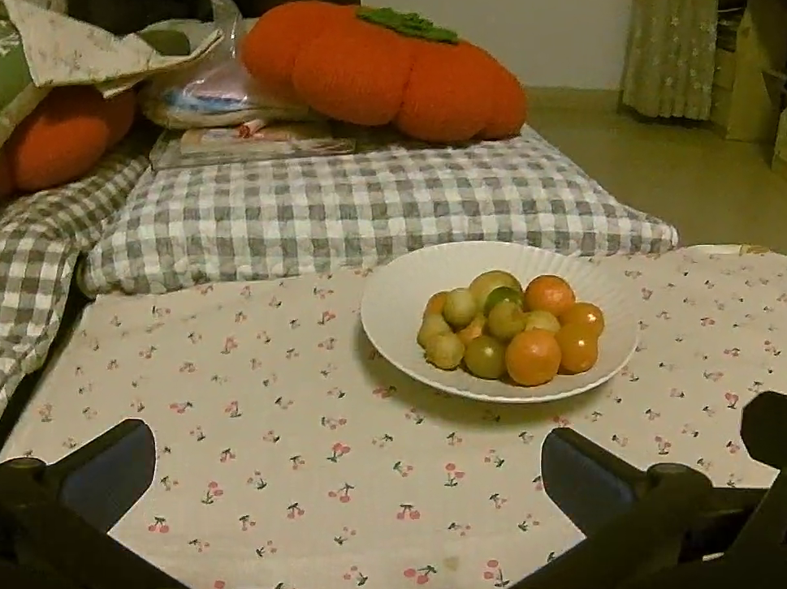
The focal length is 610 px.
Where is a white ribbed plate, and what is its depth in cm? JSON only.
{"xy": [399, 289], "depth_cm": 49.3}
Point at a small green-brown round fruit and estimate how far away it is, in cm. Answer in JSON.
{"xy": [486, 355], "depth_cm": 40.6}
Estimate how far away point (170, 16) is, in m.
1.146
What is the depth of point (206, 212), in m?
0.579
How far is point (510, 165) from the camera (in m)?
0.637
